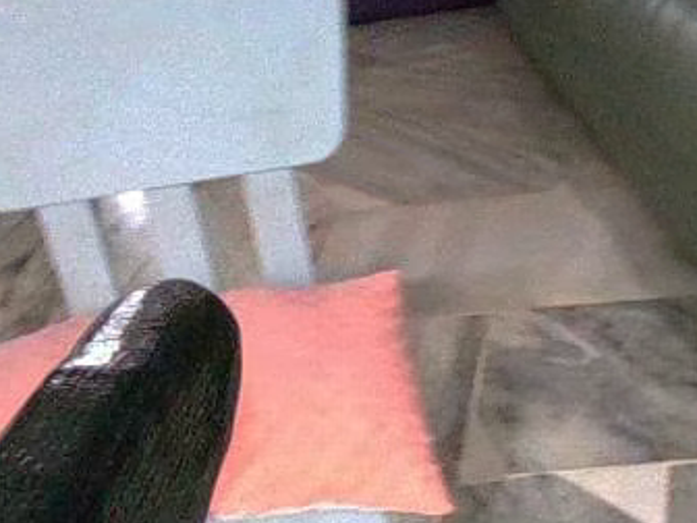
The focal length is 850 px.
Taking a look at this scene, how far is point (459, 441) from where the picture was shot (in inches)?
41.73

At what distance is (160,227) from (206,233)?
0.133ft

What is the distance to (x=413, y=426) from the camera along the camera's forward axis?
25.69 inches

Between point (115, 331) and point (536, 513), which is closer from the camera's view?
point (115, 331)

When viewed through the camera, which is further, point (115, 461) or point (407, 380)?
point (407, 380)

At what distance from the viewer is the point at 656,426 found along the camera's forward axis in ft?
3.355

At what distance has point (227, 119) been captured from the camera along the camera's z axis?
0.746m

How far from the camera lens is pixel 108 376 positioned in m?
0.080

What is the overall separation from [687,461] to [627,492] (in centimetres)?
8.9

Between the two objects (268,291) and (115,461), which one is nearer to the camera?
(115,461)

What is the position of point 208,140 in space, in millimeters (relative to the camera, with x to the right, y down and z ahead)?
(-118, -105, 751)

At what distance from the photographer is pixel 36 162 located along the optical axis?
2.466ft

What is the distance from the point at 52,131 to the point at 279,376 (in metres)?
0.284

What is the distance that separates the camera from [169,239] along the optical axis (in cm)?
79.6

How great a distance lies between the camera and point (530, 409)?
3.544ft

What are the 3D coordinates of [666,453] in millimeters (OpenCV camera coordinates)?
(388, 234, 988)

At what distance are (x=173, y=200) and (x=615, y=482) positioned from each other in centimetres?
59.5
